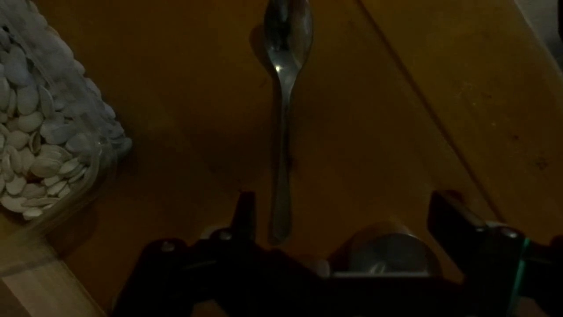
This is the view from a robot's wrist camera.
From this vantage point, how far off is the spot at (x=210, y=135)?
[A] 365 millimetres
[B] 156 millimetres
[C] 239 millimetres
[C] 239 millimetres
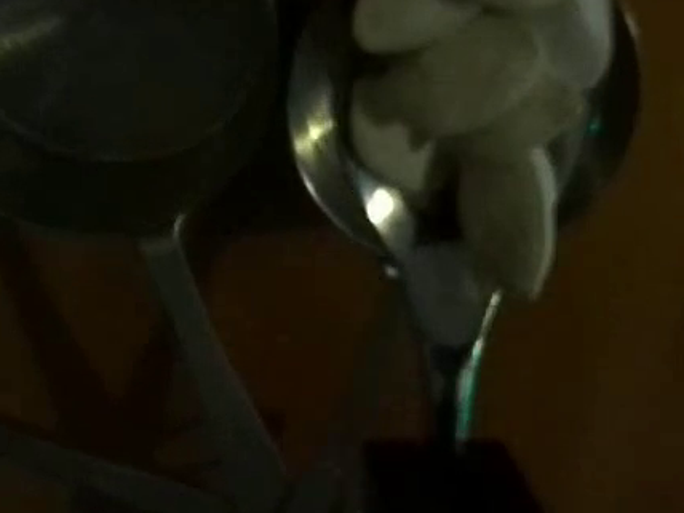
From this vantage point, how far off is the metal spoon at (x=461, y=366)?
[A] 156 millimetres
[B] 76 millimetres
[A] 156 millimetres
